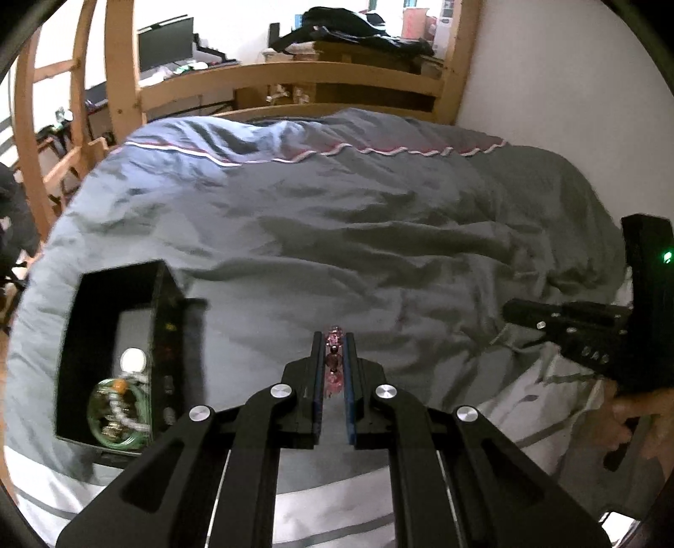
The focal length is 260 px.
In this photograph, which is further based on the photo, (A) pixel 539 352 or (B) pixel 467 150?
(B) pixel 467 150

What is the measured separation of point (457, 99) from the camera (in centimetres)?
75.4

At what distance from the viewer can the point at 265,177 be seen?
38.9 cm

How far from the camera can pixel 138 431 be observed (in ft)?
0.484

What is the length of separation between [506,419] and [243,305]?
28.8 centimetres

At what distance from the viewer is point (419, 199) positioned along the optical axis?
0.368 metres

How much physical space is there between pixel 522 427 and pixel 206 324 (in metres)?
0.323

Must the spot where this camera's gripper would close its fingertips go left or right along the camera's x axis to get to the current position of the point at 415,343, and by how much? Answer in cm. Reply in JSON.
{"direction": "right", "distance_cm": 8.3}

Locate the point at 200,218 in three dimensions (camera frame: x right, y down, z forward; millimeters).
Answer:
(-181, -83, 310)

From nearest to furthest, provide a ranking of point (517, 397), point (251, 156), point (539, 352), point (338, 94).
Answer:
point (517, 397)
point (539, 352)
point (251, 156)
point (338, 94)

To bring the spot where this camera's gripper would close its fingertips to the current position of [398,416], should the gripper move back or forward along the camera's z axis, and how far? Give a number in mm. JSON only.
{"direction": "back", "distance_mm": 63}

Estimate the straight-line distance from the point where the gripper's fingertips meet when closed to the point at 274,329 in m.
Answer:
0.129

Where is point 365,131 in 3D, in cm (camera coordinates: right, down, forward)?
(6.6, -32.3, 49.8)

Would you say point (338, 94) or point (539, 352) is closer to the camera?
point (539, 352)

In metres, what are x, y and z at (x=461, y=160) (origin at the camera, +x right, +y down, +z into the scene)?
(0.281, -0.267, 0.488)

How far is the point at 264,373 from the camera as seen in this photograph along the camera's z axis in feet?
0.711

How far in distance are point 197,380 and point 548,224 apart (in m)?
0.657

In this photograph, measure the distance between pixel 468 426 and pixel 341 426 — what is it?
6.33 inches

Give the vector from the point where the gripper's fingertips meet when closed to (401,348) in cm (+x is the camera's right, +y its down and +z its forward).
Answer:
(6.6, 3.3, 11.7)

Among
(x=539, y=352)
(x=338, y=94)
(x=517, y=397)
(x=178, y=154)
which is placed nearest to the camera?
(x=517, y=397)

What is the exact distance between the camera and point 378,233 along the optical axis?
1.032 ft

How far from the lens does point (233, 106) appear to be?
52.89 inches

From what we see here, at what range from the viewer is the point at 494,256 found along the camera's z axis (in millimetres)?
330

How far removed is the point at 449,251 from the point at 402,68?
2.659 feet

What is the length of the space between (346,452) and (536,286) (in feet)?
1.130

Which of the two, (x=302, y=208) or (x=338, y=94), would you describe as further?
(x=338, y=94)

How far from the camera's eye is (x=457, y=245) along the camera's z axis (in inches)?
12.96
